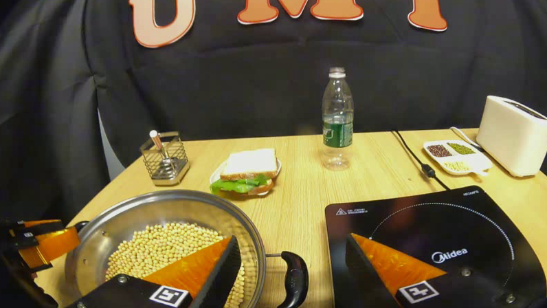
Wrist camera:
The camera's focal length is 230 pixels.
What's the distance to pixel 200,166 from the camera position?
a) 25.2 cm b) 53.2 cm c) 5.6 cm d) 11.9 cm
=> b) 53.2 cm
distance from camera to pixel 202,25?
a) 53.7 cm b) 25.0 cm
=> a) 53.7 cm
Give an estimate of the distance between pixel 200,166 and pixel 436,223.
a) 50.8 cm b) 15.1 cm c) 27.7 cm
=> a) 50.8 cm
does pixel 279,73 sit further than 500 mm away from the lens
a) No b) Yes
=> b) Yes
